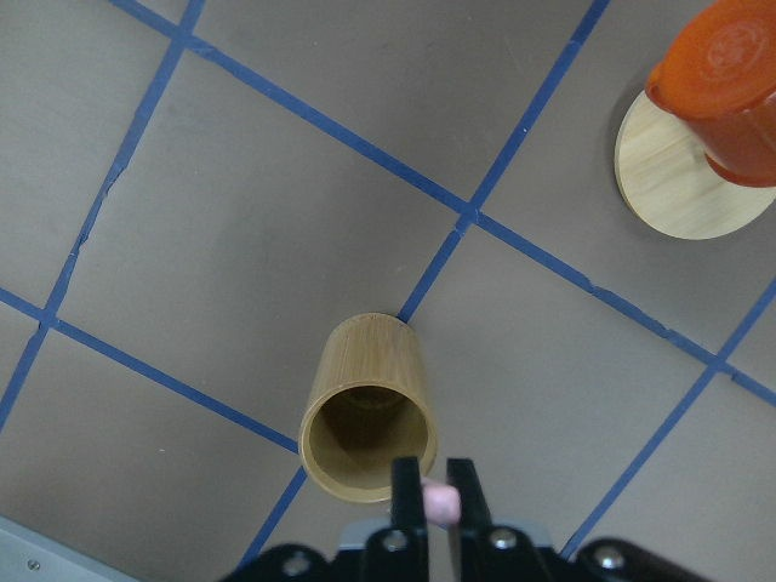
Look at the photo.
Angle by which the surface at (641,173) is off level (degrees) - 1°
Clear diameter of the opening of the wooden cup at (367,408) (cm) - 7.5 centimeters
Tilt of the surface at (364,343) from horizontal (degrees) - 89°
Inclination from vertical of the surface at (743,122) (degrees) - 36°
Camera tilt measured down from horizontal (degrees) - 75°
